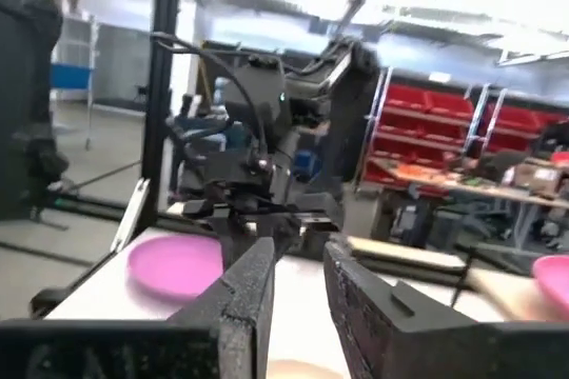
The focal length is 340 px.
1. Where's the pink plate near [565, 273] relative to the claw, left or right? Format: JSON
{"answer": "right"}
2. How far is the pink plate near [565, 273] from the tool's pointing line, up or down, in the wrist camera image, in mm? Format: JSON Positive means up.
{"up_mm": -163}
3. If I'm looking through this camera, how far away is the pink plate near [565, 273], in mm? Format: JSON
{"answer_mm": 378}
